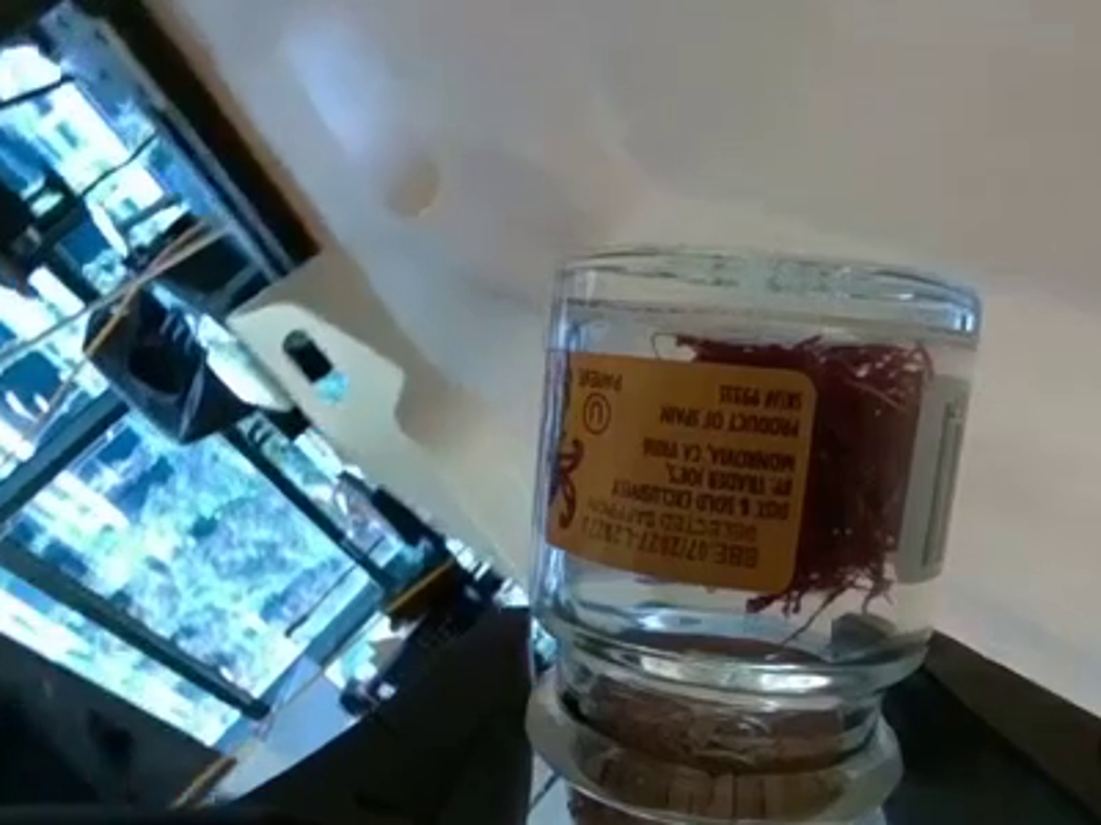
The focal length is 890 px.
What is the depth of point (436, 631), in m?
2.459
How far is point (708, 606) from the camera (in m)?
0.073
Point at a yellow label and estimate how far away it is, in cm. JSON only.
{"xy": [683, 430], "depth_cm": 7.1}
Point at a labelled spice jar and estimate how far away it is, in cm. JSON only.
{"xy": [758, 375], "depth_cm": 6.9}
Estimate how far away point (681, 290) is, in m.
0.071
